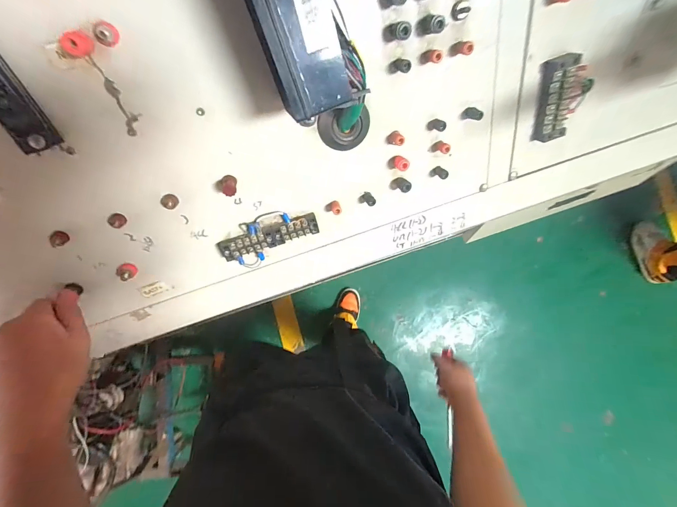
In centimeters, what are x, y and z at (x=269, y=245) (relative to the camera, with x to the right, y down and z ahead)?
(-8.4, -1.0, 38.4)

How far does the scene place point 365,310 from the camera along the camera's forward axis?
1.399 meters

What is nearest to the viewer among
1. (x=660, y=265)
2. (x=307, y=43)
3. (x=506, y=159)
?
(x=307, y=43)

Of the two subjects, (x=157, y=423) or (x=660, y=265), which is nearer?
(x=157, y=423)

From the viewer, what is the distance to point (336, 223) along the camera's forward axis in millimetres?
402

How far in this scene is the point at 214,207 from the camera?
35.5 cm

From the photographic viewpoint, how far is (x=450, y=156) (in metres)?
0.393

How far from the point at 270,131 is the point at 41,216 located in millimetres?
247

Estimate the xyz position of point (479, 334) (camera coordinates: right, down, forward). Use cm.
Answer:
(63.7, 36.9, 142.3)

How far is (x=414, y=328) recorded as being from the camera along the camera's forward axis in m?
1.403

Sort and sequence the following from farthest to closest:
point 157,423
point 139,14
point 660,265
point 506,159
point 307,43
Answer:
point 660,265 > point 157,423 > point 506,159 > point 139,14 > point 307,43

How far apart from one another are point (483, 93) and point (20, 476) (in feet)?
1.896

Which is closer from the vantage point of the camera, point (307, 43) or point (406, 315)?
point (307, 43)

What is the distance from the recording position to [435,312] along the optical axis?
140.7 cm

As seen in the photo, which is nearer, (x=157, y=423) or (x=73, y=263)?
(x=73, y=263)

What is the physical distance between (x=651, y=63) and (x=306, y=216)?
46.4cm

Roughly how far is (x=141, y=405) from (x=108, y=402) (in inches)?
12.42

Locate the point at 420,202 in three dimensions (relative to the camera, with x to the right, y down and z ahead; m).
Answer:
(0.110, -0.068, 0.418)

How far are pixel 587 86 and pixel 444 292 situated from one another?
1.102 meters

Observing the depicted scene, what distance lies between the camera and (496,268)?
53.71 inches

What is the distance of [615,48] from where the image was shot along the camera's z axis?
378 mm

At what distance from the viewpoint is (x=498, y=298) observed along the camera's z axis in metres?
1.405

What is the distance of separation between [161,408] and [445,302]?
4.022ft
